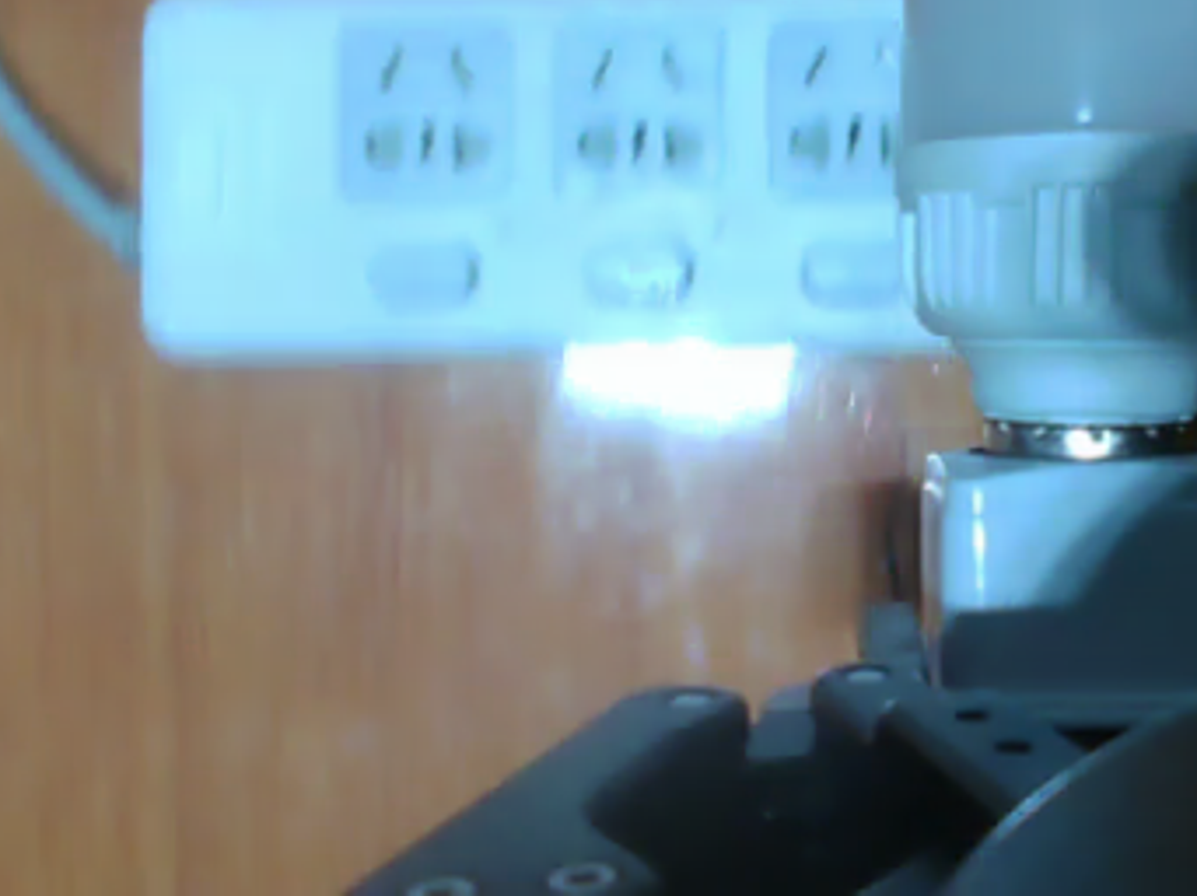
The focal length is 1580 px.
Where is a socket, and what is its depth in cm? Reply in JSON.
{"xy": [831, 61], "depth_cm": 30.6}
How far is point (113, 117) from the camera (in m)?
0.345
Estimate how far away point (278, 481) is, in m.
0.342
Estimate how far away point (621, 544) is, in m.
0.338
